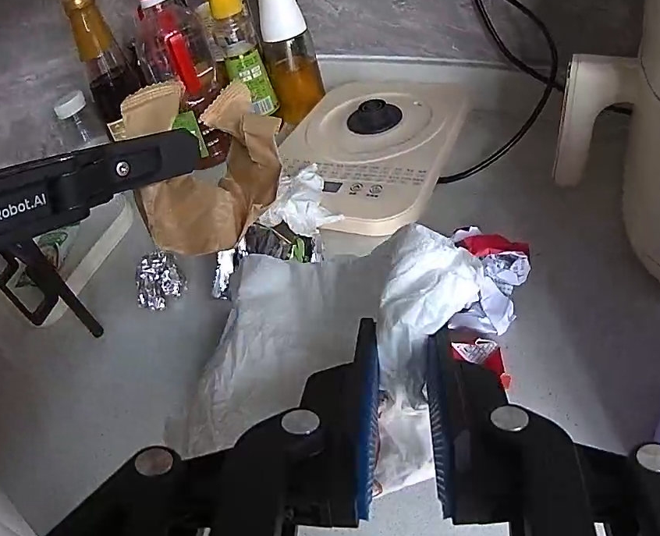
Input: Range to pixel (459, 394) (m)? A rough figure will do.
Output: 0.09 m
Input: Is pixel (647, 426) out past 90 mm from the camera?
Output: Yes
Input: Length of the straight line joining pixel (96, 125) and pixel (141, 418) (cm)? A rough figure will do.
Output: 34 cm
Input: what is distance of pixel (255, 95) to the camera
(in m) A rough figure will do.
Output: 0.51 m
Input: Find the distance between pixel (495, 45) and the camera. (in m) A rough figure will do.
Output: 0.44 m
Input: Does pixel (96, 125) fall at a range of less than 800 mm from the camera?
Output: Yes
